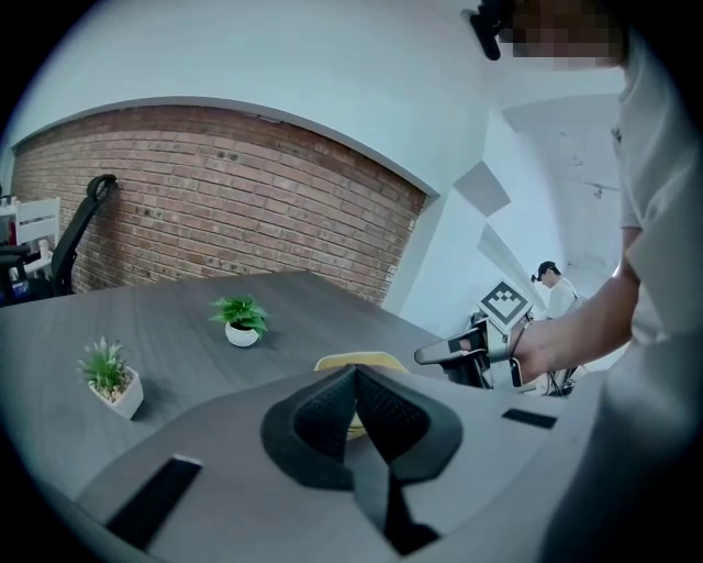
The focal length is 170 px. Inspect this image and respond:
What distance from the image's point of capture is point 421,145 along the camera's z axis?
2.253ft

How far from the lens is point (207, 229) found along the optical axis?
0.661 metres

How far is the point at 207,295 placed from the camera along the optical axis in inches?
13.82

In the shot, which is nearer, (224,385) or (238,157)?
(224,385)

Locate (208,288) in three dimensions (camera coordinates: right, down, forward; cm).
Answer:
(-39.9, 1.5, 37.6)

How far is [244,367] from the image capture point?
0.231m

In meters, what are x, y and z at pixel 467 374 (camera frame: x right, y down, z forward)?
(0.186, 0.147, 0.215)

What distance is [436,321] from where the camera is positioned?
1.076 m

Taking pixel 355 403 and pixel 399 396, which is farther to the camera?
pixel 355 403

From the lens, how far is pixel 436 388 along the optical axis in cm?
6.7

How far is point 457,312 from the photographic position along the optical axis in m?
1.149

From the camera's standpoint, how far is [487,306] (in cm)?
19.7

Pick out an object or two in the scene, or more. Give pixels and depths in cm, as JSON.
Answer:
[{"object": "red brick wall", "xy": [219, 198], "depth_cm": 63.2}]

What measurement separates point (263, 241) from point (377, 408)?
886 millimetres

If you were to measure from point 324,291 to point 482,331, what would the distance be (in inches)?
22.48

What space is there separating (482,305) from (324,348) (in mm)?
318

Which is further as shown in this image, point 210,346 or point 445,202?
point 445,202

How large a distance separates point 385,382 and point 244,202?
3.034 ft
